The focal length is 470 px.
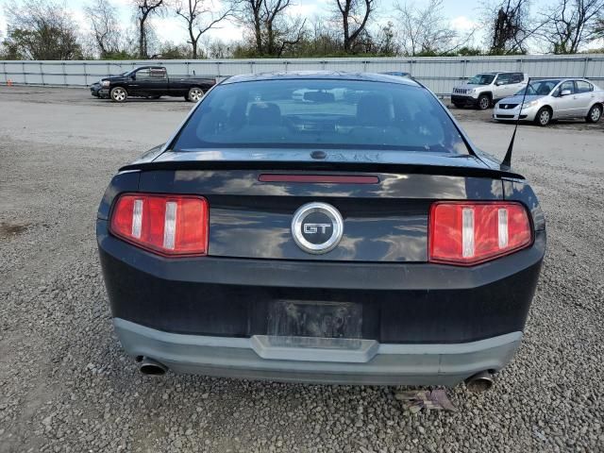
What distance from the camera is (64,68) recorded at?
132ft

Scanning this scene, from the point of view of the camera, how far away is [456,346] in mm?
1836

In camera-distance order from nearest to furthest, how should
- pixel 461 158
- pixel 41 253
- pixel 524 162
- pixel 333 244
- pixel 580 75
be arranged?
pixel 333 244
pixel 461 158
pixel 41 253
pixel 524 162
pixel 580 75

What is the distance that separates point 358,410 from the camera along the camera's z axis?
7.75 ft

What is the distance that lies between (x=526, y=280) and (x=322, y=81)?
1.83 metres

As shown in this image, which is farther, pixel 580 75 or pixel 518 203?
pixel 580 75

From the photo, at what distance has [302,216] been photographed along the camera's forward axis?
180 centimetres

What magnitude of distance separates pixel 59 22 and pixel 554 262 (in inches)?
2421

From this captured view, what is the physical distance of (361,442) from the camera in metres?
2.15

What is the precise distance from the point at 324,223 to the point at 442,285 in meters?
0.50

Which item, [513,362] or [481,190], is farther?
[513,362]

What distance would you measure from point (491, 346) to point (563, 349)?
133 centimetres

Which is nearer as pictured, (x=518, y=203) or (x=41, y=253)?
(x=518, y=203)

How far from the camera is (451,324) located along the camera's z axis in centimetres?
183

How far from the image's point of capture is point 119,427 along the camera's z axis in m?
2.20

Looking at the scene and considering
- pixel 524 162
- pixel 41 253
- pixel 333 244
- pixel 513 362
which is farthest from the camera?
pixel 524 162

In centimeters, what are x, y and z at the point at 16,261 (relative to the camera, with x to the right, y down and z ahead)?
(-252, 31, 417)

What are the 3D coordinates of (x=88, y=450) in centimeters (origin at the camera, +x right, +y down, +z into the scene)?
(-93, 98, 206)

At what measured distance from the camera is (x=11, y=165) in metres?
8.52

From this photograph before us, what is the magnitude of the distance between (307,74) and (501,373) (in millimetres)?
2286

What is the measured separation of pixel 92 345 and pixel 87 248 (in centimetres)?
185

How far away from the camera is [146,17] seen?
5462cm

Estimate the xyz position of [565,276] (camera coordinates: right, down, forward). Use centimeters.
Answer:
(218, 42, 392)
